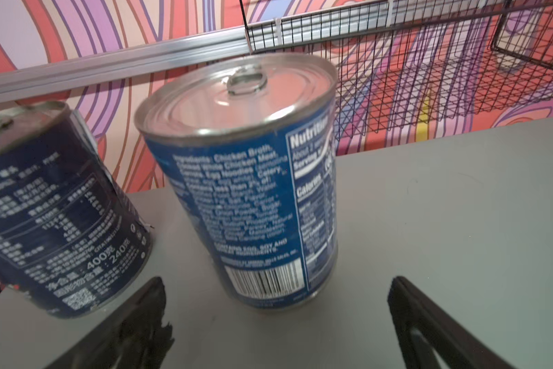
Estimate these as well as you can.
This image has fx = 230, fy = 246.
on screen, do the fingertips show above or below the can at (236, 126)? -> The fingertips appear below the can at (236, 126) in the frame.
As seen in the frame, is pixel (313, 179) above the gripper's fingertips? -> Yes.
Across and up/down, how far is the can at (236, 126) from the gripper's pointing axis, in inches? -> To center the can at (236, 126) on the tool axis, the gripper moves 0.5 inches to the left and 2.6 inches up.
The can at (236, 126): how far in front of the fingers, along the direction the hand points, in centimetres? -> Approx. 0.5 centimetres.
